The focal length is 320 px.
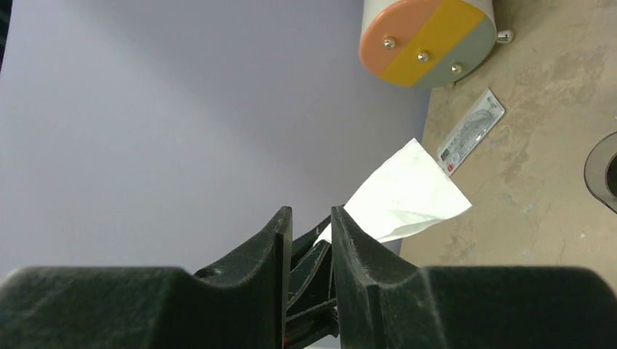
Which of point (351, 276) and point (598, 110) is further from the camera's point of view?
point (598, 110)

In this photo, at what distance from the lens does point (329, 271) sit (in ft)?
0.858

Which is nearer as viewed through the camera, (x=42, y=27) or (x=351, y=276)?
(x=351, y=276)

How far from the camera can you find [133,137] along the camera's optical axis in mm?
683

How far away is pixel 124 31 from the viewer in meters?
0.668

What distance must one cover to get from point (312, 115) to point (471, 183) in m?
0.379

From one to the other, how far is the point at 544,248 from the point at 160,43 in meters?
0.808

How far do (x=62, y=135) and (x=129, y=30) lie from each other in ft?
0.864

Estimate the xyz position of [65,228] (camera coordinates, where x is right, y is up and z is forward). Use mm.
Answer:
(-529, -104, 664)

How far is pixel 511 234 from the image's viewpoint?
50.0cm

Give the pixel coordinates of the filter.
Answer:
(407,193)

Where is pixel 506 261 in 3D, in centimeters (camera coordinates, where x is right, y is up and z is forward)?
(30.6, -13.0, 49.9)

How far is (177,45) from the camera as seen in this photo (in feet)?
2.265

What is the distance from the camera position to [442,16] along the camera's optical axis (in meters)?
0.522

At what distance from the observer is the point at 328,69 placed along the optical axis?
0.763m

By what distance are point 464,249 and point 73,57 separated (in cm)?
87.9

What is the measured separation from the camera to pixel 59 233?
26.08 inches

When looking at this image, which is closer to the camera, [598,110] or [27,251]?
[598,110]
